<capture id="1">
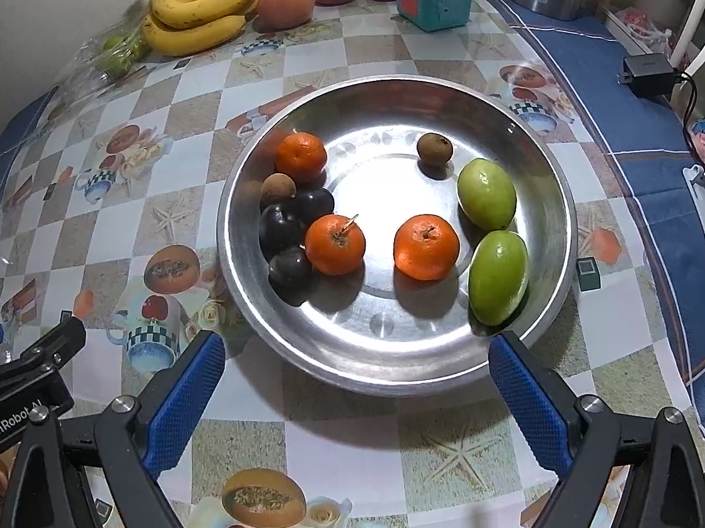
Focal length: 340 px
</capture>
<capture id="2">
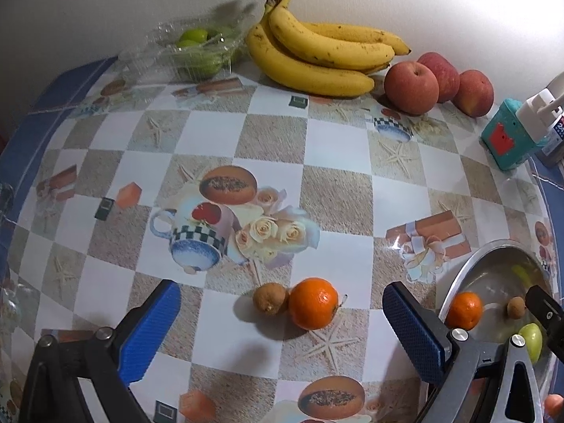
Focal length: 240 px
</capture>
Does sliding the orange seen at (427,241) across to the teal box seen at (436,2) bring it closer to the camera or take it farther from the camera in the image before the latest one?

Farther

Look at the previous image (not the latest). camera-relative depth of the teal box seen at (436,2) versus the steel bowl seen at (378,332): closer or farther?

Farther

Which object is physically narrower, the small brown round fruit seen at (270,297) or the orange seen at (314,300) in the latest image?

The small brown round fruit

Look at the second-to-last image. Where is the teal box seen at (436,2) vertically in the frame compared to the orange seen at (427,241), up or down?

Up

